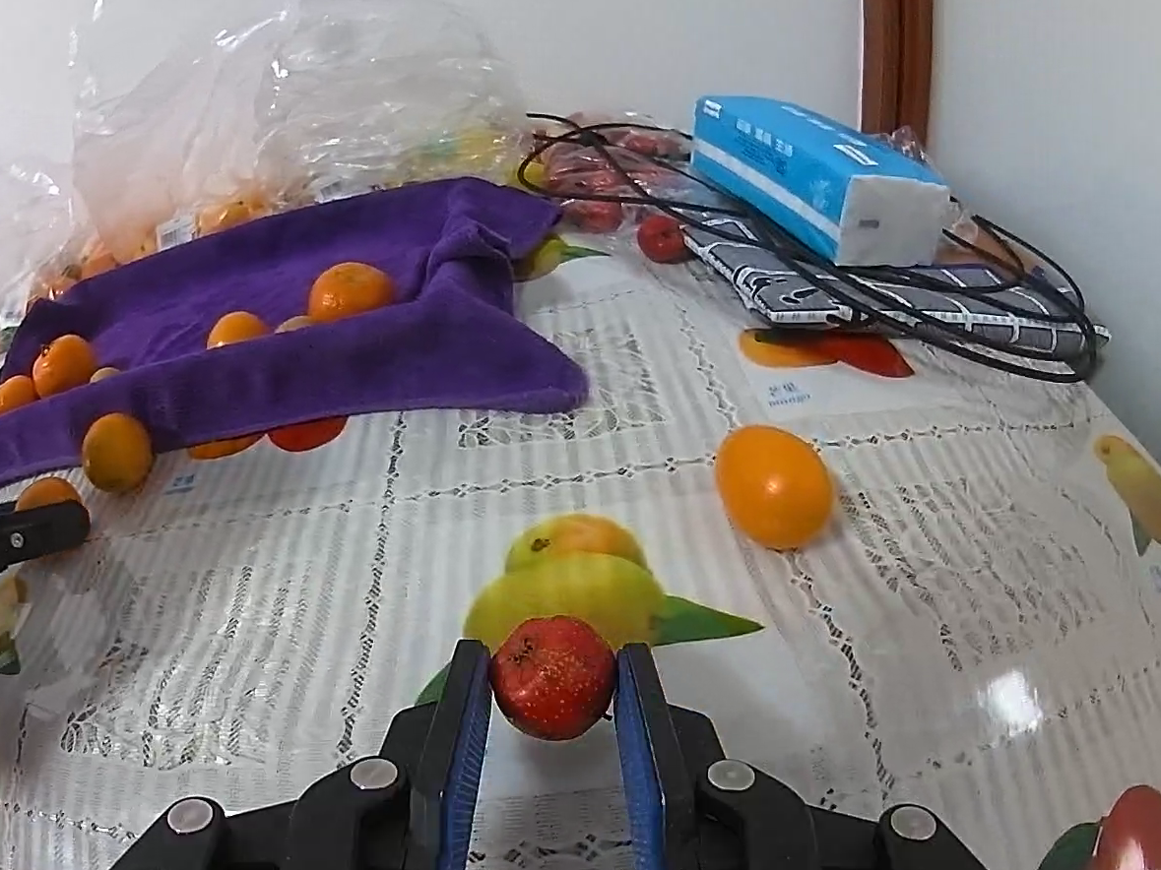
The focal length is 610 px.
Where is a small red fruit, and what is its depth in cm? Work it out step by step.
Pixel: (552, 677)
Opposite edges: (490, 678), (614, 678)
Span in pixels = 614 - 490 = 124 px
Physical span ≈ 2.3 cm
Depth = focal length * physical span / span in pixels = 610 * 2.3 / 124 = 11.3 cm
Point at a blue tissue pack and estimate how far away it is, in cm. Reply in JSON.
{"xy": [806, 171], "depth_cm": 26.2}
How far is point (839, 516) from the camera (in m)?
0.174
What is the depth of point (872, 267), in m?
0.277
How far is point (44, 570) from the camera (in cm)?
18.9
